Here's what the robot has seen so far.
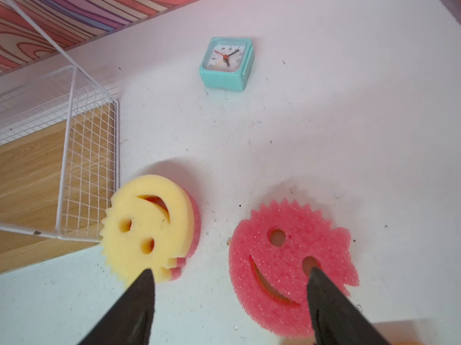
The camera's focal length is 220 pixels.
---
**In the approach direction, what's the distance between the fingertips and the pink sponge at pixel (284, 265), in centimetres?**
6.8 centimeters in the pointing direction.

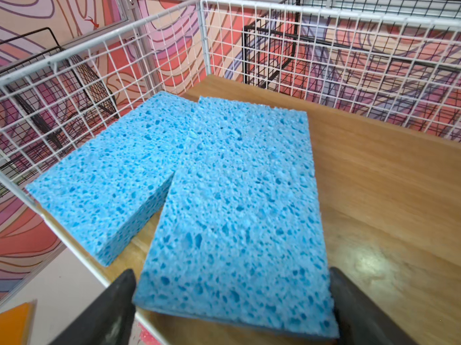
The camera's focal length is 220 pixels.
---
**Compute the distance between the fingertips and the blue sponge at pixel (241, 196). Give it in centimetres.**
3.4 centimeters in a straight line.

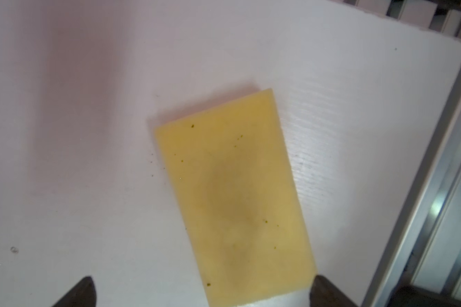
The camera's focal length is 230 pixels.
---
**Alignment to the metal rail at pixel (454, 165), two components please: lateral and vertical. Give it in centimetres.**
Roughly 16.4 centimeters to the right and 1.6 centimeters up.

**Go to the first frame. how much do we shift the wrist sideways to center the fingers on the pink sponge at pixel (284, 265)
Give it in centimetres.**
Around 5.0 centimeters to the right.

